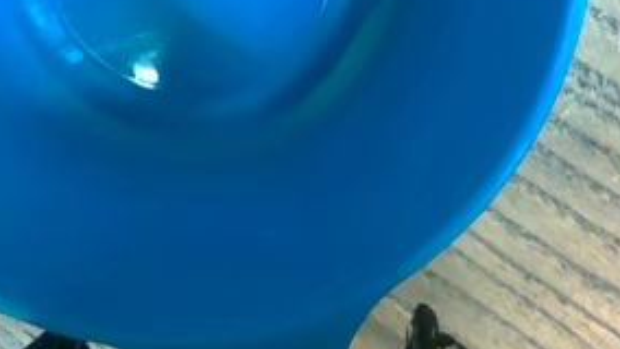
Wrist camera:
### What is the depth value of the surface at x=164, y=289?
Looks like 3.4 inches.

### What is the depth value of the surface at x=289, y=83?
Looks like 4.6 inches.

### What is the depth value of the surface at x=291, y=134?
Looks like 4.6 inches.

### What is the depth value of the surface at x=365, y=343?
Looks like 5.4 inches.

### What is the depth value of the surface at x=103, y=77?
Looks like 4.5 inches.

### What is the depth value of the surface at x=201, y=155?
Looks like 4.6 inches.

